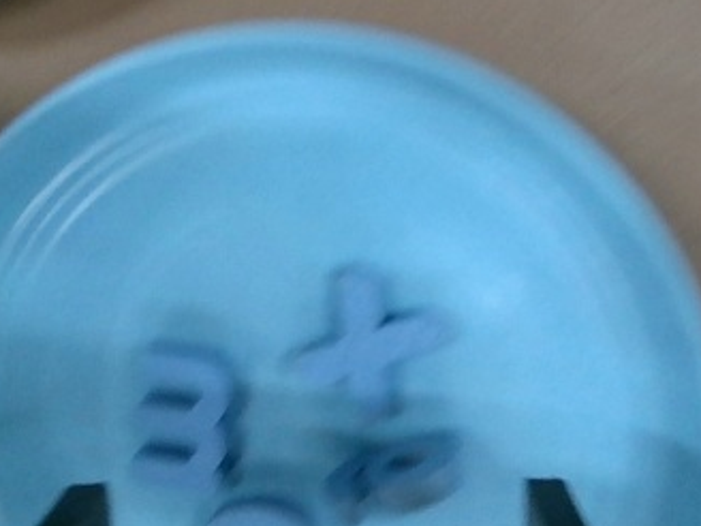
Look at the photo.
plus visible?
Yes.
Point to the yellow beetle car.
No yellow beetle car in this image.
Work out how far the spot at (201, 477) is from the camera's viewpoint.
21.2 cm.
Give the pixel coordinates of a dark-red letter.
Not found.
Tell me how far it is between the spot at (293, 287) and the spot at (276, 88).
4.8 cm.
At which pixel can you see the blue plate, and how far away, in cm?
(627, 238), 18.6 cm
